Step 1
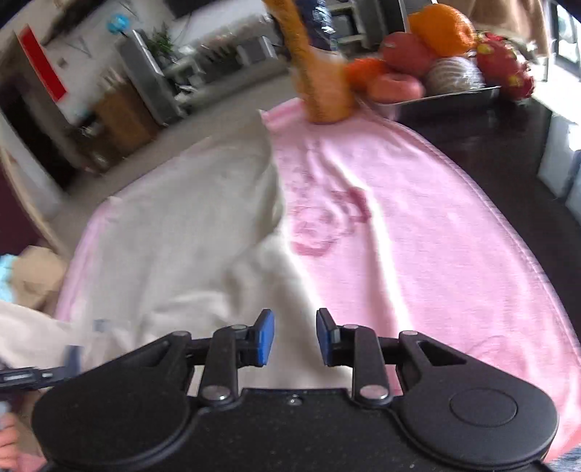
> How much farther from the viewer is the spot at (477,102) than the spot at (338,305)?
9.2 cm.
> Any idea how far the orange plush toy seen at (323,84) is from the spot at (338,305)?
31.6 cm.
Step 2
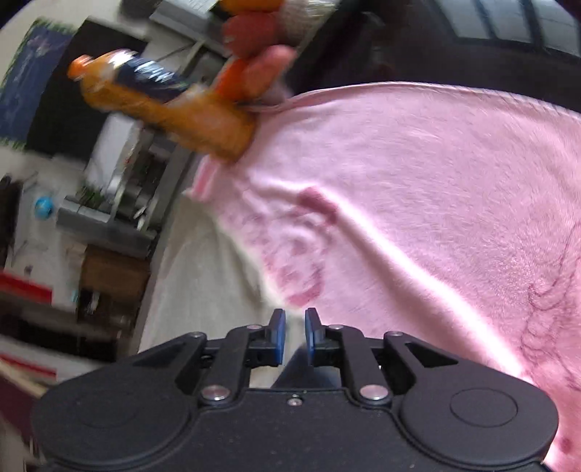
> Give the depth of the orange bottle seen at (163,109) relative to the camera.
27.3 cm.
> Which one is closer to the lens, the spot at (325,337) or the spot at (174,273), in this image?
The spot at (325,337).
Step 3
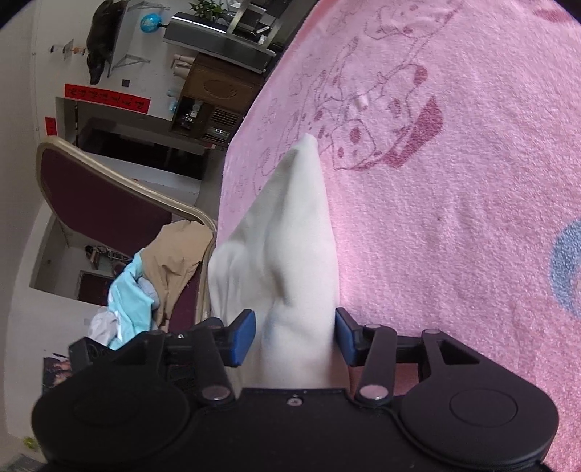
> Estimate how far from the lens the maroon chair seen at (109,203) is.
52.3 cm.
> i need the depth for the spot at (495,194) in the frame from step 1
22.6 cm.
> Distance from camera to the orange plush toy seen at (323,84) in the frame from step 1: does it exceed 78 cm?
No.
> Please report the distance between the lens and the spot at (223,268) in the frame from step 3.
28.0 cm.
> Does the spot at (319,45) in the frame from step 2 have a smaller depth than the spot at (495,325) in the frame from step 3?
No.
